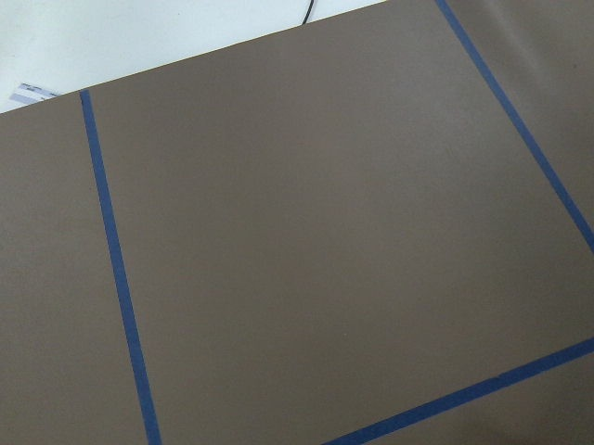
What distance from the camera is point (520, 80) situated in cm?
44.2

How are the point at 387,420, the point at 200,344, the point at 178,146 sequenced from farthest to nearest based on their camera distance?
the point at 178,146, the point at 200,344, the point at 387,420

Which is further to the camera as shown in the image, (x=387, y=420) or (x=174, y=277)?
(x=174, y=277)

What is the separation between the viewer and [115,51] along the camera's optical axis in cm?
60.8

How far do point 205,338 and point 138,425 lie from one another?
82mm

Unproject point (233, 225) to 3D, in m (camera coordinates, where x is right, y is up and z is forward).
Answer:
(-0.058, -0.001, 0.396)

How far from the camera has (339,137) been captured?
0.425 m

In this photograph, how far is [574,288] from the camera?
365 millimetres

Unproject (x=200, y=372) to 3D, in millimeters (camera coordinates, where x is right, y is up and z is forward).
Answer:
(-78, -121, 352)

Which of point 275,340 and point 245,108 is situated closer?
point 275,340

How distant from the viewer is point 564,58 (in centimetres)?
44.9

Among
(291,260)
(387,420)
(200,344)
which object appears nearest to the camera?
(387,420)

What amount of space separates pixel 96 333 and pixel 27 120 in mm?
242

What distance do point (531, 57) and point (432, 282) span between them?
27.1 cm

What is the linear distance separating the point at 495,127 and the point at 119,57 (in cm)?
49.8

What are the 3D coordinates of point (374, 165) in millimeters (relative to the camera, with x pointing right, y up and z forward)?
(74, 57, 413)

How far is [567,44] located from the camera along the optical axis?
0.456 m

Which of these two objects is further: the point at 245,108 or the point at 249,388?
the point at 245,108

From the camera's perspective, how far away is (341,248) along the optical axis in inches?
15.15

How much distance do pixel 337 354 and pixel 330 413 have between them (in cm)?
4.5

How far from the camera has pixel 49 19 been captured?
633 millimetres

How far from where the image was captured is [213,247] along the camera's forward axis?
1.277 ft

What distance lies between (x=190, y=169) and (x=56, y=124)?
15.4cm
